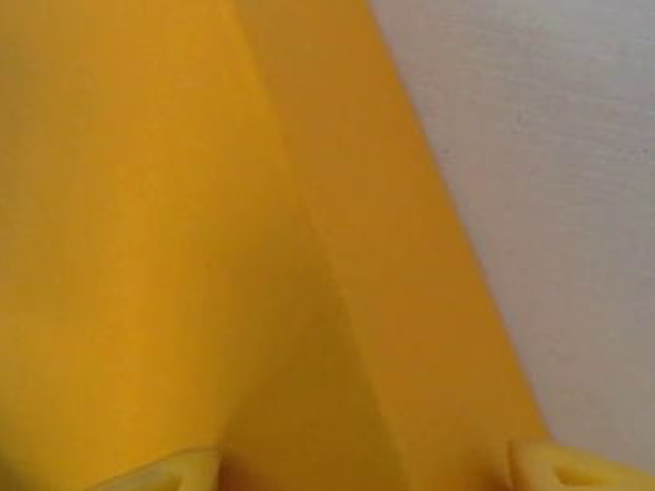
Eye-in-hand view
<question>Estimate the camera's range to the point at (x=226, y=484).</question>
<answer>Somewhere near 92 mm.</answer>
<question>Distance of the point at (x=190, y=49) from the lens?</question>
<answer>Around 89 mm.</answer>
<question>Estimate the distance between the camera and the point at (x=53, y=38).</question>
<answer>102 mm or so.</answer>
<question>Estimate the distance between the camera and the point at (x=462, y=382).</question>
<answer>Maybe 91 mm.</answer>
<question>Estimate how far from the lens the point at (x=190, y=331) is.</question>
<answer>94 mm.</answer>
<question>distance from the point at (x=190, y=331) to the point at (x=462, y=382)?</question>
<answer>I get 35 mm.</answer>
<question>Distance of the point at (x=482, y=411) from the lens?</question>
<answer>Roughly 92 mm.</answer>
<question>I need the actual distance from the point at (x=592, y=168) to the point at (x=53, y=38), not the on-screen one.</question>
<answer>Close to 78 mm.</answer>
